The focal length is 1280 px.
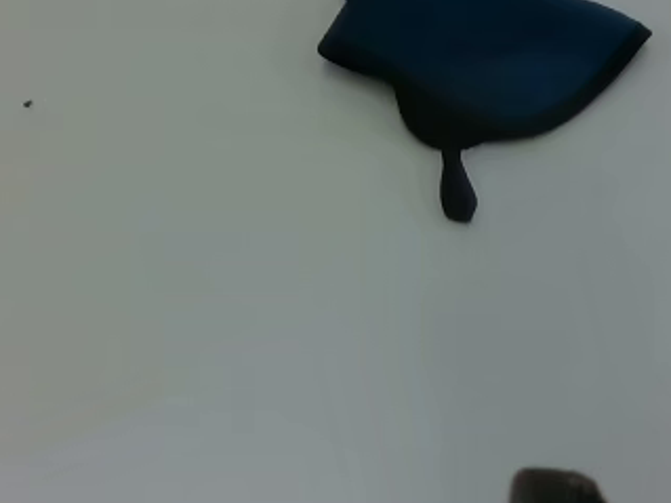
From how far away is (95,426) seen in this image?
511 millimetres

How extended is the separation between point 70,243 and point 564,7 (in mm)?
250

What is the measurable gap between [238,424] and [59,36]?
0.222 metres

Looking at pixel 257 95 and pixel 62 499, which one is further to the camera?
pixel 257 95

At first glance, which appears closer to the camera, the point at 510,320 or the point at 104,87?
the point at 510,320

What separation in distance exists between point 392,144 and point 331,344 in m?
0.102

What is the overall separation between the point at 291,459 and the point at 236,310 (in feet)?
0.228

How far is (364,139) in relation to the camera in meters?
0.575

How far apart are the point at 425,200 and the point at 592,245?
0.238ft

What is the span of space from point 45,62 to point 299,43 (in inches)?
4.79

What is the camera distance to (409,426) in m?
0.506

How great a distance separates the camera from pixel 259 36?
0.607 m

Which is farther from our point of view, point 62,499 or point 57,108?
point 57,108

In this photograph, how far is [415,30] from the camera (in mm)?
584

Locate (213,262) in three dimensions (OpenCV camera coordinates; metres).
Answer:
(-0.052, 0.005, 0.546)

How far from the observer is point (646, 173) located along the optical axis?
561 millimetres

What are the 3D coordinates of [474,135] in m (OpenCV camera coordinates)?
(0.061, -0.051, 0.568)

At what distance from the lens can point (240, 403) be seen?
1.685 feet

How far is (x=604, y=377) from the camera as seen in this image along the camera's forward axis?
0.514 m

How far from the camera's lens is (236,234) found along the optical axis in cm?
55.3

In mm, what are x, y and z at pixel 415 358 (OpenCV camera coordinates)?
(32, 43, 520)
